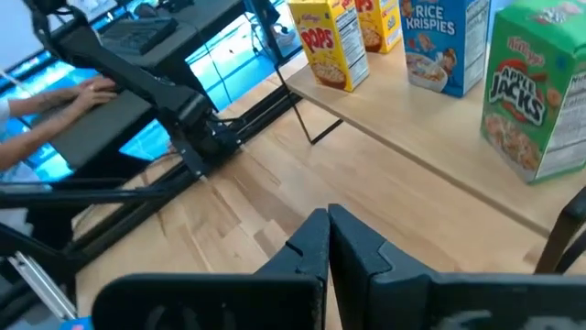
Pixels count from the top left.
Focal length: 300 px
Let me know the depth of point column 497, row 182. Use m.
approximately 0.251 m
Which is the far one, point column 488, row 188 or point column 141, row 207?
point column 141, row 207
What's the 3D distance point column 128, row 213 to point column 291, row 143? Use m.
approximately 0.378 m
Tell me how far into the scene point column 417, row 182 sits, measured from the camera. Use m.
approximately 0.453 m
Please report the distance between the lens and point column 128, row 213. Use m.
approximately 0.627 m
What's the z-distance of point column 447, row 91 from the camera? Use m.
approximately 0.337 m
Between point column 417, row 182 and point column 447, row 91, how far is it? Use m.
approximately 0.162 m
